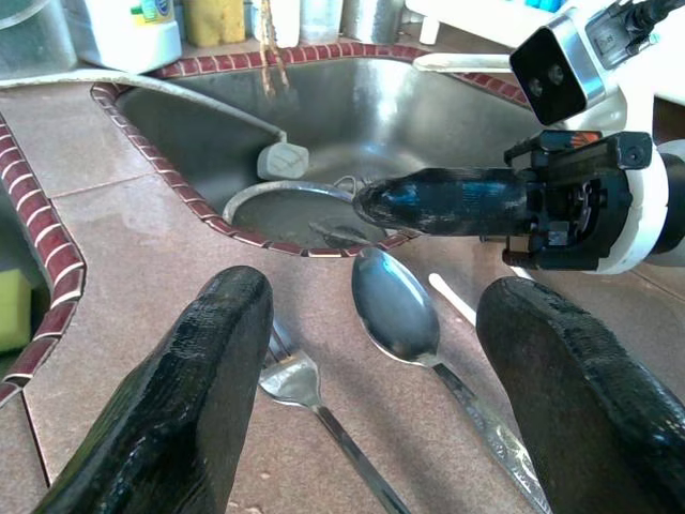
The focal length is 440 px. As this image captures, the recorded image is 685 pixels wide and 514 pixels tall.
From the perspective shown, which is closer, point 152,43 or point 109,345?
point 109,345

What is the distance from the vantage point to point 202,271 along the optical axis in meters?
0.212

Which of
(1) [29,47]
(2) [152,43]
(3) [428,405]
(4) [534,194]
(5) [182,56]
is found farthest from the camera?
(5) [182,56]

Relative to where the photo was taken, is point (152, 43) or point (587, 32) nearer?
point (587, 32)

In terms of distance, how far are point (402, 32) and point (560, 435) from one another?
2.164 feet

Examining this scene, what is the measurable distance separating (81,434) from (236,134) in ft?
1.360

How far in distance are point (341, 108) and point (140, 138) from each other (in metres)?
0.344

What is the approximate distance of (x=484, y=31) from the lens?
51.1 centimetres

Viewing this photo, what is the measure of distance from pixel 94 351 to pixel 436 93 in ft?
1.722

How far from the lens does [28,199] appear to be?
9.72 inches

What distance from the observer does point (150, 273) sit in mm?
208

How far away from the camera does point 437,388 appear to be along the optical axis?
17.5cm

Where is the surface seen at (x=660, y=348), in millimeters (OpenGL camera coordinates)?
(153, -46, -208)

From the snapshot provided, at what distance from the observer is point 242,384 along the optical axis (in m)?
0.079

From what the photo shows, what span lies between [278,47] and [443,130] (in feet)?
0.781

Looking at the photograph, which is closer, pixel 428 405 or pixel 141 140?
pixel 428 405

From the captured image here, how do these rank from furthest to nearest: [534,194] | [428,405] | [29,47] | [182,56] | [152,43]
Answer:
1. [182,56]
2. [152,43]
3. [29,47]
4. [534,194]
5. [428,405]

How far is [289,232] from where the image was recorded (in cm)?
47.9

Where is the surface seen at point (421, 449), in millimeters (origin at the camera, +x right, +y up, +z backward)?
(27, -70, -155)

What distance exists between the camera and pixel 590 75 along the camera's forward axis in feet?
0.575

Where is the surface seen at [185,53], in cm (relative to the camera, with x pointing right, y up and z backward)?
(-17.4, 21.8, -46.5)

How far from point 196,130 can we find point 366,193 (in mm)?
344

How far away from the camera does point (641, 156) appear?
0.163 m
